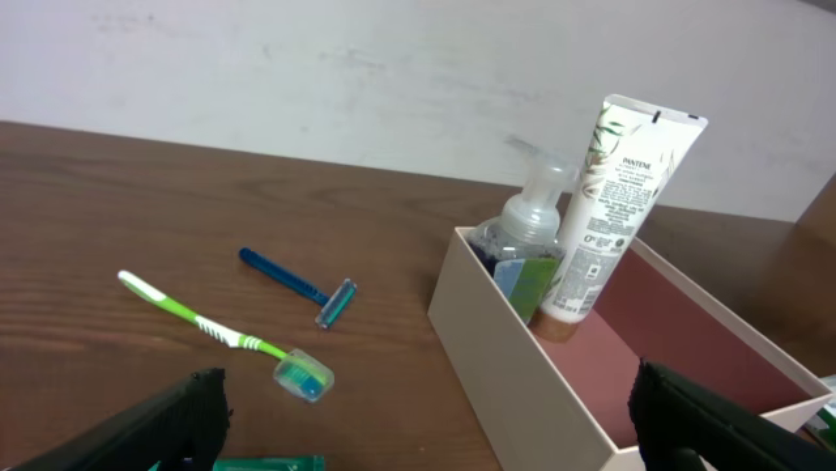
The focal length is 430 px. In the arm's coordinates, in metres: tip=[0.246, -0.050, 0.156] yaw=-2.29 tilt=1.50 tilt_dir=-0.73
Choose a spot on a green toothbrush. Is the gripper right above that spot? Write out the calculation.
Green toothbrush: at (303, 374)
Going straight down, the gripper lands: below the image
Offset right in the image ≈ -0.040 m
Offset up in the image ≈ 0.135 m
Image right, in the arm's axes = (cos(yaw), sin(yaw)) = (cos(-2.29), sin(-2.29)) = (-0.659, -0.752)
Image up, in the arm's axes = (-sin(yaw), cos(yaw)) = (0.752, -0.659)
Move = offset right × image right + offset up × image up = -0.040 × (-0.659, -0.752) + 0.135 × (0.752, -0.659) = (0.128, -0.059) m
Target = tip + move = (0.246, -0.050) + (0.128, -0.059) = (0.374, -0.109) m
Length of the move = √(0.128² + (-0.059)²) = 0.141 m
Lined up (within 0.02 m)? 0.141 ≥ 0.02, so no
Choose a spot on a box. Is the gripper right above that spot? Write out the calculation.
Box: at (546, 390)
Going straight down, the gripper lands: below the image
Offset right in the image ≈ 0.092 m
Offset up in the image ≈ 0.090 m
Image right, in the arm's axes = (cos(yaw), sin(yaw)) = (cos(-2.29), sin(-2.29)) = (-0.659, -0.752)
Image up, in the arm's axes = (-sin(yaw), cos(yaw)) = (0.752, -0.659)
Move = offset right × image right + offset up × image up = 0.092 × (-0.659, -0.752) + 0.090 × (0.752, -0.659) = (0.007, -0.128) m
Target = tip + move = (0.246, -0.050) + (0.007, -0.128) = (0.253, -0.178) m
Length of the move = √(0.007² + (-0.128)²) = 0.128 m
Lined up (within 0.02 m)? 0.128 ≥ 0.02, so no
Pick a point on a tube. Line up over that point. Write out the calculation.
Tube: at (645, 135)
Going straight down, the gripper lands: below the image
Offset right in the image ≈ 0.155 m
Offset up in the image ≈ 0.229 m
Image right, in the arm's axes = (cos(yaw), sin(yaw)) = (cos(-2.29), sin(-2.29)) = (-0.659, -0.752)
Image up, in the arm's axes = (-sin(yaw), cos(yaw)) = (0.752, -0.659)
Move = offset right × image right + offset up × image up = 0.155 × (-0.659, -0.752) + 0.229 × (0.752, -0.659) = (0.070, -0.267) m
Target = tip + move = (0.246, -0.050) + (0.070, -0.267) = (0.316, -0.317) m
Length of the move = √(0.070² + (-0.267)²) = 0.276 m
Lined up already (within 0.02 m)? 0.276 ≥ 0.02, so no
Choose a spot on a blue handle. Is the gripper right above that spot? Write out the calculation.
Blue handle: at (251, 257)
Going straight down, the gripper lands: below the image
Offset right in the image ≈ -0.116 m
Offset up in the image ≈ 0.254 m
Image right, in the arm's axes = (cos(yaw), sin(yaw)) = (cos(-2.29), sin(-2.29)) = (-0.659, -0.752)
Image up, in the arm's axes = (-sin(yaw), cos(yaw)) = (0.752, -0.659)
Move = offset right × image right + offset up × image up = -0.116 × (-0.659, -0.752) + 0.254 × (0.752, -0.659) = (0.267, -0.080) m
Target = tip + move = (0.246, -0.050) + (0.267, -0.080) = (0.513, -0.130) m
Length of the move = √(0.267² + (-0.080)²) = 0.279 m
Lined up (within 0.02 m)? 0.279 ≥ 0.02, so no
